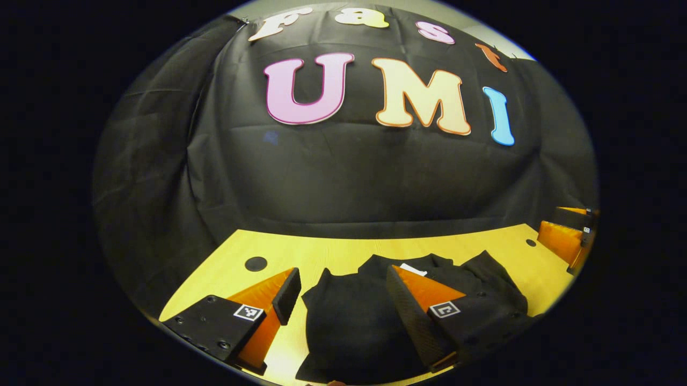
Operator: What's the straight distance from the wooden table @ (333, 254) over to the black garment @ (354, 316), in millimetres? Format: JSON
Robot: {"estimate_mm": 171}
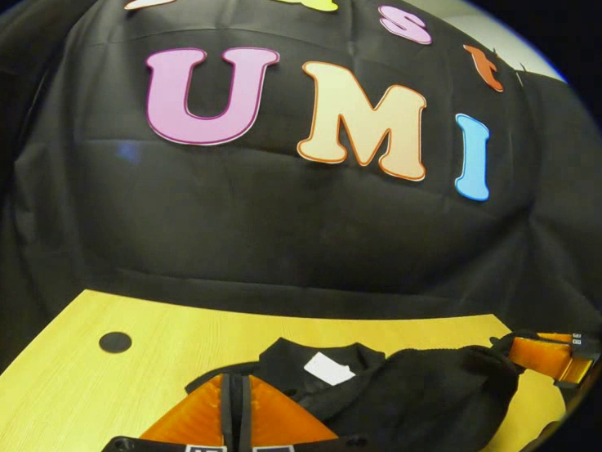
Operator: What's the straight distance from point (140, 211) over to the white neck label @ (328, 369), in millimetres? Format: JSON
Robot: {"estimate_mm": 529}
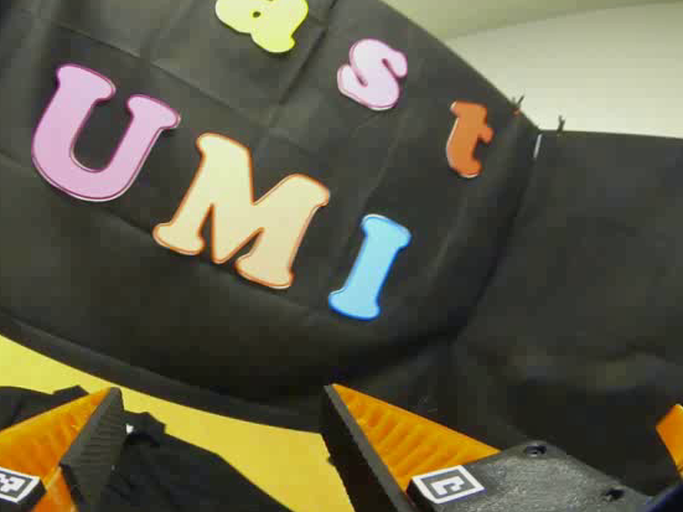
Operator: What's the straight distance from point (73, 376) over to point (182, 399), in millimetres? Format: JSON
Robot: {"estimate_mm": 319}
